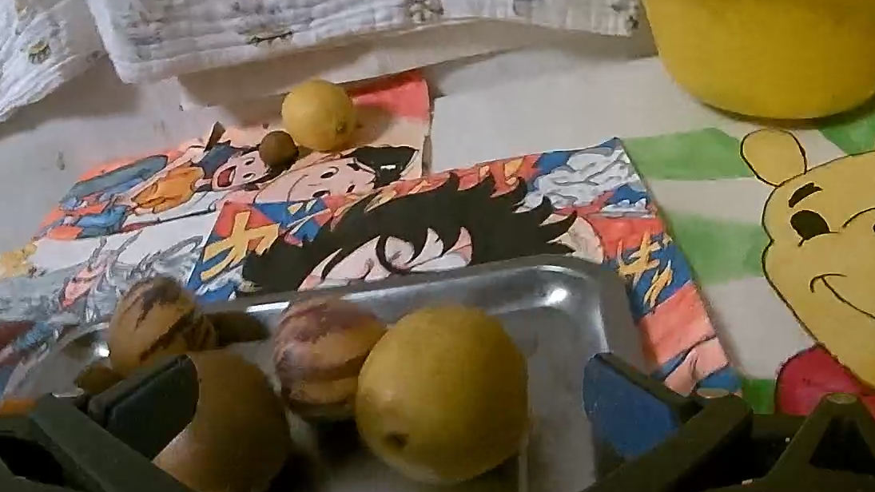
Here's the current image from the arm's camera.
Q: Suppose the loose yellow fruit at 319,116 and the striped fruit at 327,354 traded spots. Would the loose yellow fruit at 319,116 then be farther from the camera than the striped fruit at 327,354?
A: no
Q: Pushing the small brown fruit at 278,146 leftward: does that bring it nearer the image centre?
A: no
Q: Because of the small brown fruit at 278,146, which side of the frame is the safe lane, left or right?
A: right
